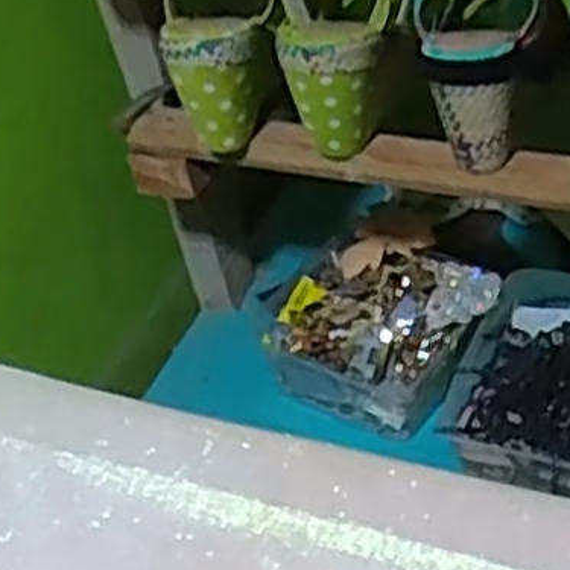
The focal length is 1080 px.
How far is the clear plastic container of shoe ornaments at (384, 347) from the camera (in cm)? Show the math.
Edge pixels: (287, 288), (458, 359)
True span ≈ 15.4 cm
Span in pixels = √((458 − 287)² + (359 − 288)²) = 185 px
Distance = focal length × true span / span in pixels = 1080 × 15.4 / 185 = 89.9 cm
